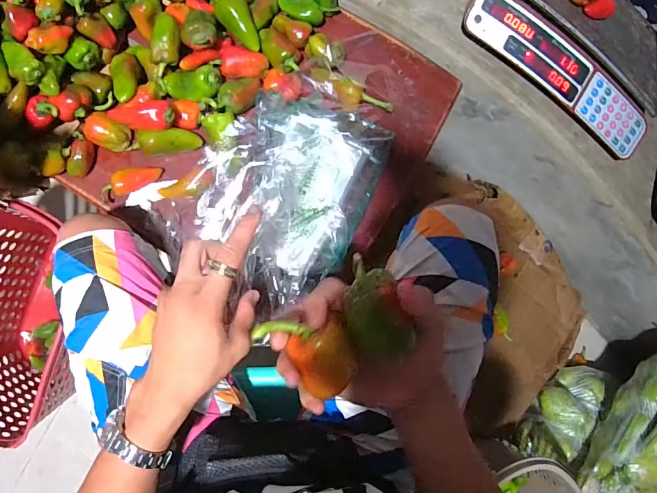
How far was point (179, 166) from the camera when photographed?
54.4 centimetres

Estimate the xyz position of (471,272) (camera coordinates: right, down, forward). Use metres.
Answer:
(0.154, 0.024, 0.441)

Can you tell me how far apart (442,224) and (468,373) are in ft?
0.534

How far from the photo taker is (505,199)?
0.789 m

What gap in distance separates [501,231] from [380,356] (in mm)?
592

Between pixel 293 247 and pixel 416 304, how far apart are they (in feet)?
0.870

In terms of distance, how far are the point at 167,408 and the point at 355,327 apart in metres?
0.167

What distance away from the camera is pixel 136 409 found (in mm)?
321

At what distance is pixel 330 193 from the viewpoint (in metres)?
0.542

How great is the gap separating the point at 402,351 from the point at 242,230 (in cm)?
16.2

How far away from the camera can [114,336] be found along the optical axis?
0.381 m

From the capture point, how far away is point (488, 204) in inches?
31.22

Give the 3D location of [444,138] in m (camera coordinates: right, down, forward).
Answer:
(0.238, -0.211, 0.820)

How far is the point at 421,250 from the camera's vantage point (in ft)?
1.493

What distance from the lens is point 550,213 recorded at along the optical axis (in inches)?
30.14

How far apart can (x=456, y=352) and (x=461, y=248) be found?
106 mm

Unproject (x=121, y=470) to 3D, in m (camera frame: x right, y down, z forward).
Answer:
(-0.170, 0.194, 0.304)

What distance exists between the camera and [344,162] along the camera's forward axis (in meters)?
0.549
